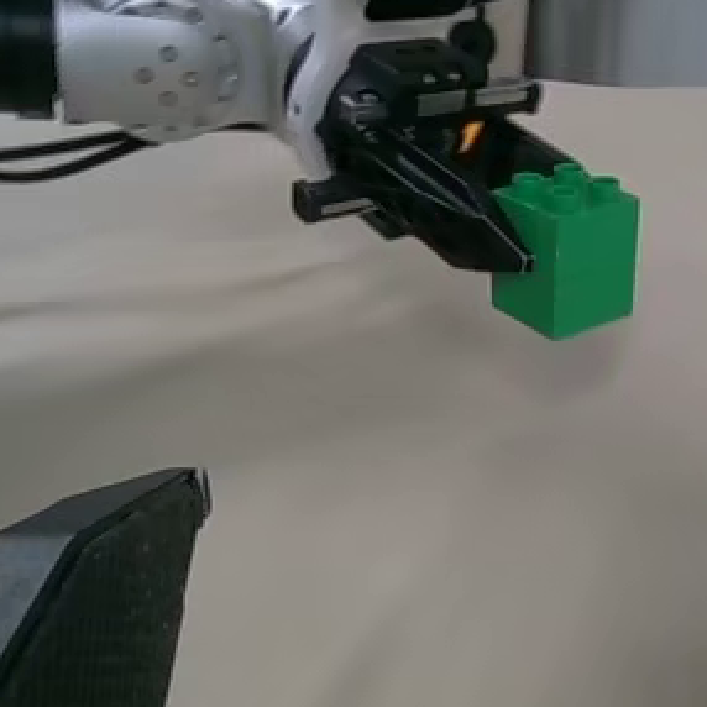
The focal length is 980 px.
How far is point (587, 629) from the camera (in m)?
0.246
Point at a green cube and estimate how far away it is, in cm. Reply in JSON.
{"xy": [577, 221], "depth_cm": 30.9}
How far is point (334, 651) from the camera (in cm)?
23.5
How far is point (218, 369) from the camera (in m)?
0.351
